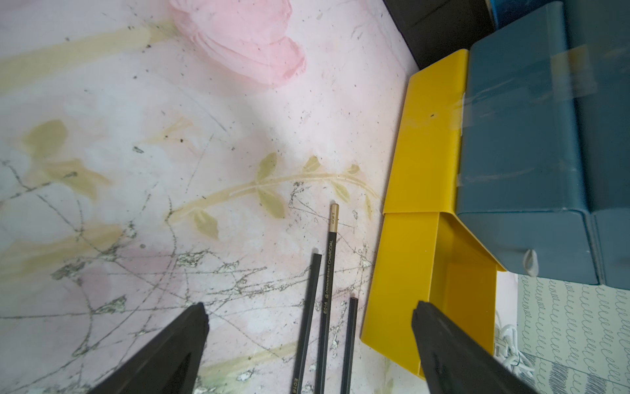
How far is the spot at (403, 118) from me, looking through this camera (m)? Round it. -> 0.29 meters
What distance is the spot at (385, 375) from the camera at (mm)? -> 239 millimeters
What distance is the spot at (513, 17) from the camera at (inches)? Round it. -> 10 inches
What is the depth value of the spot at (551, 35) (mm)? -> 194 millimeters
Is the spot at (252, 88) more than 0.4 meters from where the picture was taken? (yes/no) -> no
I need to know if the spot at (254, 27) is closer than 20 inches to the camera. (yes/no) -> yes
